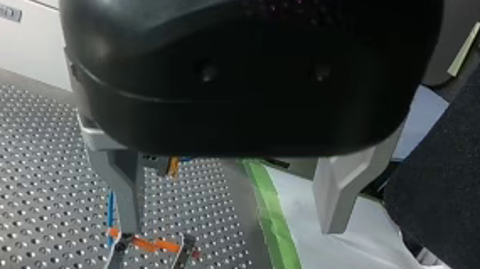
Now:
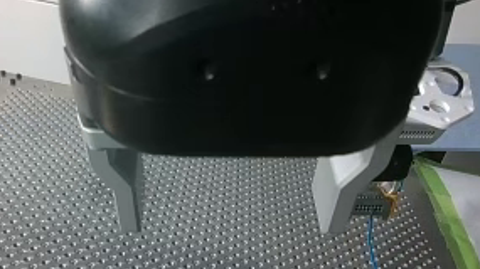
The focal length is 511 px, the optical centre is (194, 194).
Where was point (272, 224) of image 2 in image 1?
[40, 194]
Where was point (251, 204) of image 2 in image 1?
[19, 168]
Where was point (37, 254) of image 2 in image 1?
out of view
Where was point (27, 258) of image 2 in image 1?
out of view
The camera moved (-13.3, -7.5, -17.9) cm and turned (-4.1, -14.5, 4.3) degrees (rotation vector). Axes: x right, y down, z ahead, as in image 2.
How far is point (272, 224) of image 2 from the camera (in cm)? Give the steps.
In image 1: (40, 194)
Lens distortion: small
Corrected for the turn = (40, 194) rotated by (4.1, 14.5, -4.3) degrees = (173, 164)
Disparity in x = 173 − 272 = -99 px
Pixels from centre = 173 − 194 = -21 px
Depth = (focal length × move right − pixels from centre × move ahead) ÷ disparity = (511 × (-13.3) − (-21) × (-17.9)) ÷ (-99) = (-6796.3 − 375.9) ÷ (-99) = -7172.2 ÷ (-99) = 72.4 cm
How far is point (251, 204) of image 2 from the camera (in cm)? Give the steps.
In image 1: (19, 168)
Lens distortion: small
Corrected for the turn = (19, 168) rotated by (4.1, 14.5, -4.3) degrees = (151, 141)
Disparity in x = 151 − 251 = -100 px
Pixels from centre = 151 − 194 = -43 px
Depth = (focal length × move right − pixels from centre × move ahead) ÷ disparity = (511 × (-13.3) − (-43) × (-17.9)) ÷ (-100) = (-6796.3 − 769.7) ÷ (-100) = -7566 ÷ (-100) = 75.7 cm
